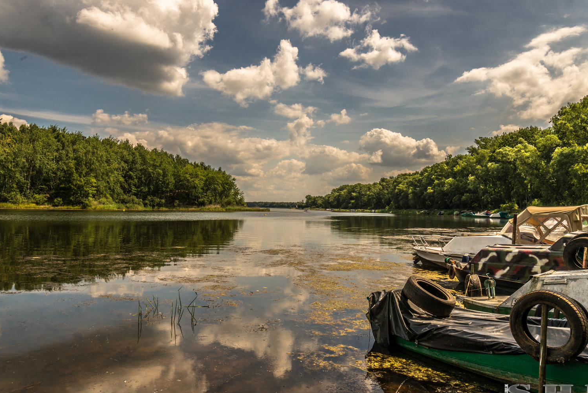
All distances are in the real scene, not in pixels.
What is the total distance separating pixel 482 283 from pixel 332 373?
824 centimetres

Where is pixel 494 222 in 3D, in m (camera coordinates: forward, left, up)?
(62.28, -37.76, -4.88)

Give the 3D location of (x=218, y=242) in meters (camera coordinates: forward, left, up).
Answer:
(26.87, 6.07, -3.75)

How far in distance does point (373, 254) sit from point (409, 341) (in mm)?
14941

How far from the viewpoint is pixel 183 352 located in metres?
6.77

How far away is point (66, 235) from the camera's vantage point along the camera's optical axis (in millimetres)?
27847

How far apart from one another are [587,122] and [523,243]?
49.0 m

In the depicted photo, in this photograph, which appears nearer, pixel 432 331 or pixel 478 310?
pixel 432 331

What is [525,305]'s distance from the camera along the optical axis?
17.3ft

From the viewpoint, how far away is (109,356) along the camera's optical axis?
6.55 metres

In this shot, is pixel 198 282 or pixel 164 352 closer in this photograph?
pixel 164 352

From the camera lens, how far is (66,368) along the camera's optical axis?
6.03 meters

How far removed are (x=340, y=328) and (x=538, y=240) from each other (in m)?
12.7

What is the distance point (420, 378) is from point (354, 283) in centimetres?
723

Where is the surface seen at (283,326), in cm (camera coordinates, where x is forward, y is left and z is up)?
(843, 27, -331)

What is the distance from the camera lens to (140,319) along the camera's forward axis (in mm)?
8588

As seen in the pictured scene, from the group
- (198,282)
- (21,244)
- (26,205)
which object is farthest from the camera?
(26,205)

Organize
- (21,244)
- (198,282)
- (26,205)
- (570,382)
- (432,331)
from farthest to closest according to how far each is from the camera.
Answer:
(26,205)
(21,244)
(198,282)
(432,331)
(570,382)

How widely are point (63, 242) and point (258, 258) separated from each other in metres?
14.6

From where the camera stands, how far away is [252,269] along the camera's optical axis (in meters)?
15.8

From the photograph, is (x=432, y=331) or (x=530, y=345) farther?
(x=432, y=331)

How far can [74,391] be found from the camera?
17.5 feet

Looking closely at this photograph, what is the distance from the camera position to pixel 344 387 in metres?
5.67
